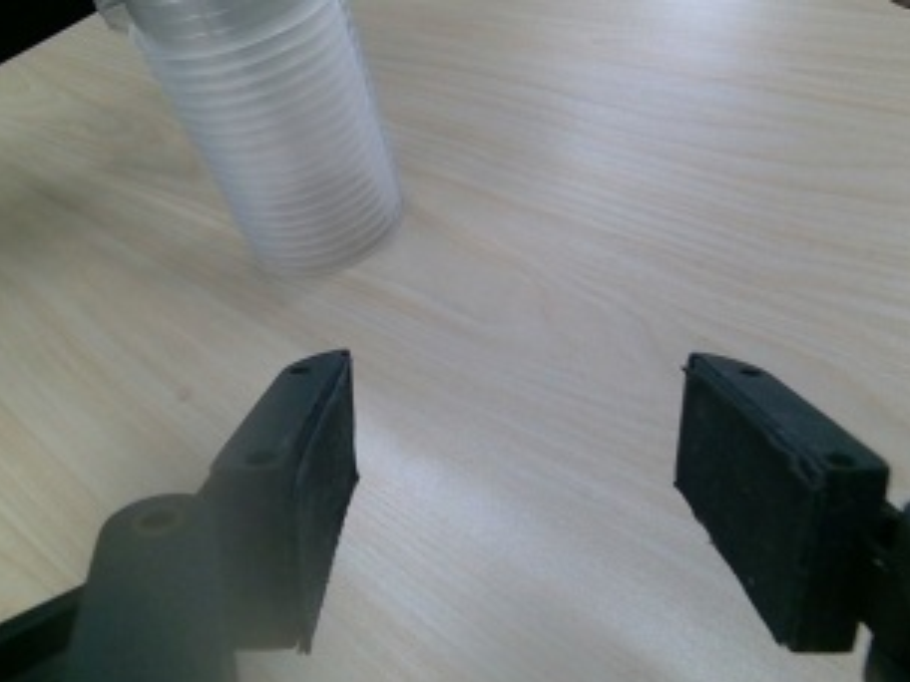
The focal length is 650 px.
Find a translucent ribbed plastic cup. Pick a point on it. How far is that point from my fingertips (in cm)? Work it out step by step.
Where the fingertips would meet: pixel (511, 396), depth ≈ 11.2 cm
Translucent ribbed plastic cup: pixel (255, 64), depth ≈ 19.9 cm
Ahead = object depth − fingertip depth = 19.9 − 11.2 = 8.7 cm
Right of the fingertips ≈ -7.2 cm
Down from the fingertips ≈ -9.7 cm
Distance = √(ahead² + right² + down²) = √(8.7² + (-7.2)² + (-9.7)²) = 14.9 cm
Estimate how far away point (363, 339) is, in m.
0.233
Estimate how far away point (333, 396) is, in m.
0.092
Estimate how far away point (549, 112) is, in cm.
30.3
